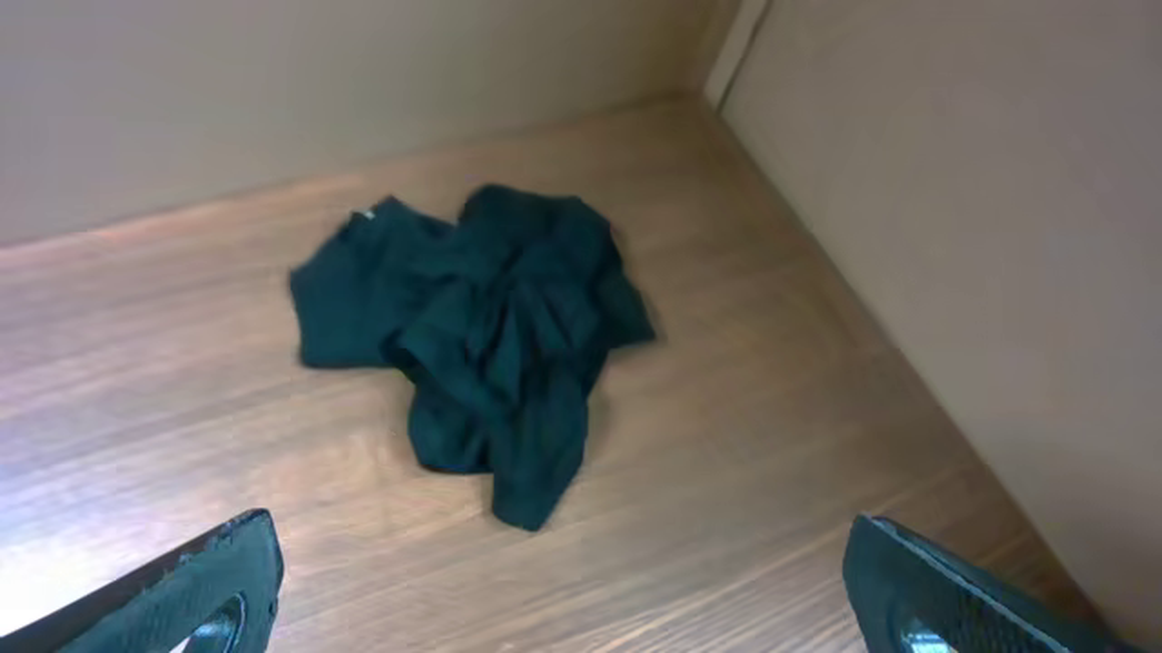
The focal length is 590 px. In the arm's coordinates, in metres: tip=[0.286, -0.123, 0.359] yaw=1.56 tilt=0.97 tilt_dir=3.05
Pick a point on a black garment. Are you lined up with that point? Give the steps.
Black garment: pixel (485, 302)
Going straight down, the gripper lands at: (509, 643)
Gap right in the image ≈ -0.038 m
Gap up in the image ≈ 0.243 m
Image right, in the arm's axes = (cos(yaw), sin(yaw)) = (cos(1.56), sin(1.56)) = (0.011, 1.000)
Image up, in the arm's axes = (-sin(yaw), cos(yaw)) = (-1.000, 0.011)
Move = gap right × image right + gap up × image up = -0.038 × (0.011, 1.000) + 0.243 × (-1.000, 0.011) = (-0.243, -0.035) m
Goal = tip + move = (0.286, -0.123) + (-0.243, -0.035) = (0.043, -0.158) m
Distance to move = √((-0.243)² + (-0.035)²) = 0.246 m
Lined up (within 0.02 m)? 0.246 ≥ 0.02, so no
